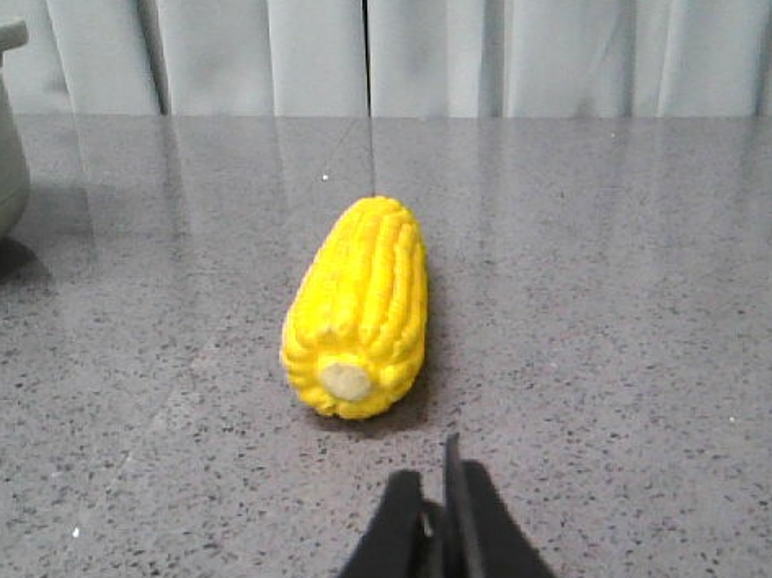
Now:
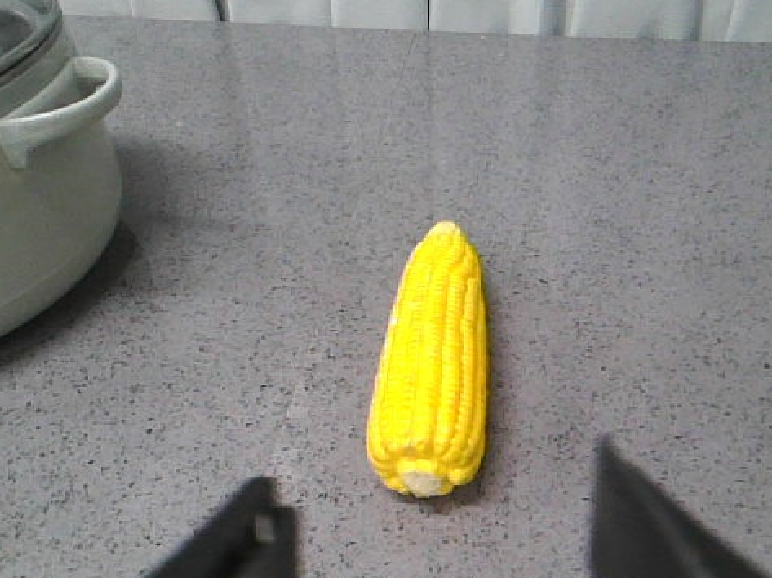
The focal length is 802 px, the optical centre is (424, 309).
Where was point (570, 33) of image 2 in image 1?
[508, 115]
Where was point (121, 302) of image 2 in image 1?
[11, 290]
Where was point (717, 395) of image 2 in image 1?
[690, 335]
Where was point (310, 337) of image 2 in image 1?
[227, 307]
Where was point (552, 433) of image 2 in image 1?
[505, 369]
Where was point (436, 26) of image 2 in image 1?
[377, 112]
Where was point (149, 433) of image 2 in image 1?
[19, 387]
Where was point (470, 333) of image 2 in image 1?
[406, 256]
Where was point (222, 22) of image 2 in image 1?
[163, 115]
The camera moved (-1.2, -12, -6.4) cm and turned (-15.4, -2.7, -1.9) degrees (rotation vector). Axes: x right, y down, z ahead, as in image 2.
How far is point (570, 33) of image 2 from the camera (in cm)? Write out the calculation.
Same point in image 1: (508, 115)
Lens distortion: small
With the camera's turn undone = (508, 115) rotated by (15.4, 2.7, 1.9) degrees = (569, -134)
Disparity in y = -134 - 33 = -167 px
Pixels from centre = -134 - 309 = -443 px
Depth = (focal length · move down - pixels from centre · move ahead) / disparity = (802 · (-12) - (-443) · (-6.4)) / (-167) = (-9624 - 2835.2) / (-167) = -12459.2 / (-167) = 74.6 cm
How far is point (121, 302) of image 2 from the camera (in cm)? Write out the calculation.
Same point in image 1: (11, 290)
Lens distortion: small
With the camera's turn undone = (11, 290) rotated by (15.4, 2.7, 1.9) degrees = (45, 57)
Disparity in y = 57 - 302 = -245 px
Pixels from centre = 57 - 309 = -252 px
Depth = (focal length · move down - pixels from centre · move ahead) / disparity = (802 · (-12) - (-252) · (-6.4)) / (-245) = (-9624 - 1612.8) / (-245) = -11236.8 / (-245) = 45.9 cm
